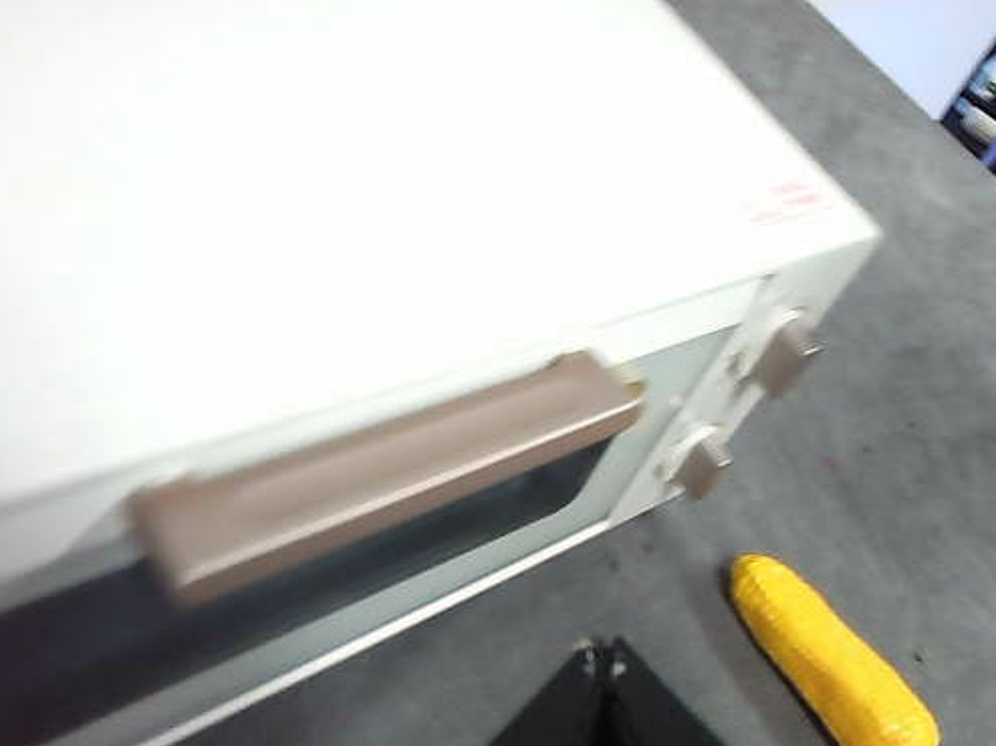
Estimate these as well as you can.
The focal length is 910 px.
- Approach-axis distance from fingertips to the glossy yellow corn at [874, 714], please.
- Around 26.4 cm to go.
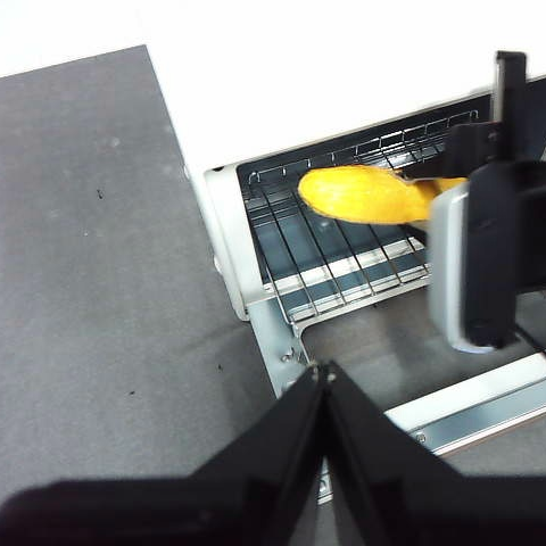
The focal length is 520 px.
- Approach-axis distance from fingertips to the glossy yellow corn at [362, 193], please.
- Around 21.7 cm to go.
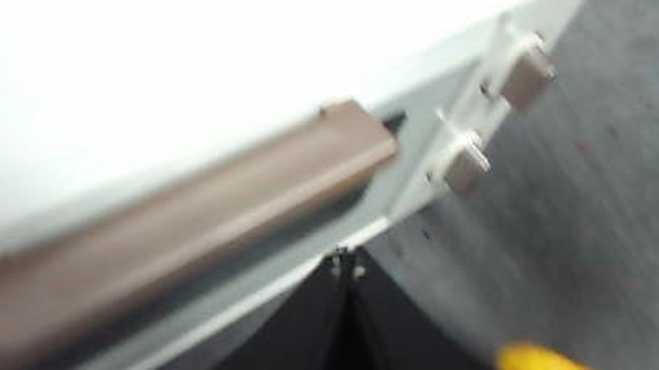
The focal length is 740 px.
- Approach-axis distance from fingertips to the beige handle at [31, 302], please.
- Around 5.6 cm to go.
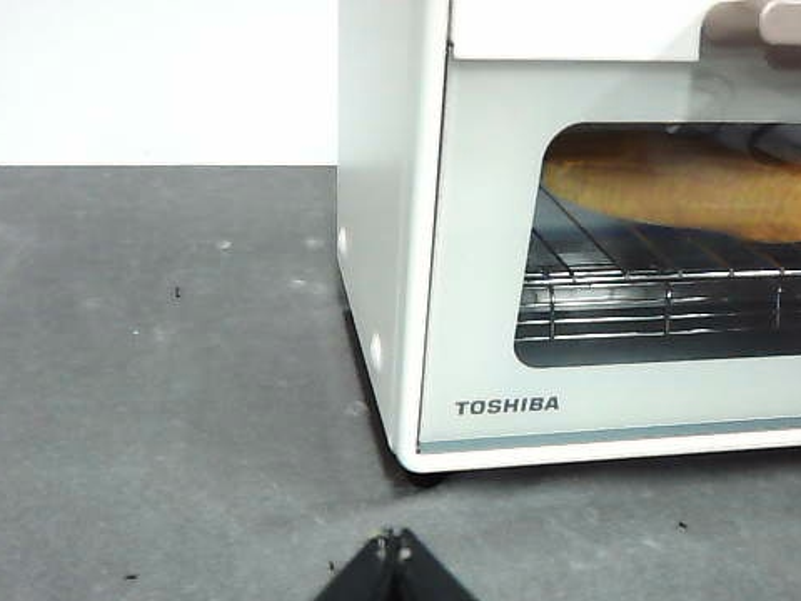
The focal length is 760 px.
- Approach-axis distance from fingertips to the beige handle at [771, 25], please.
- Around 11.2 cm to go.
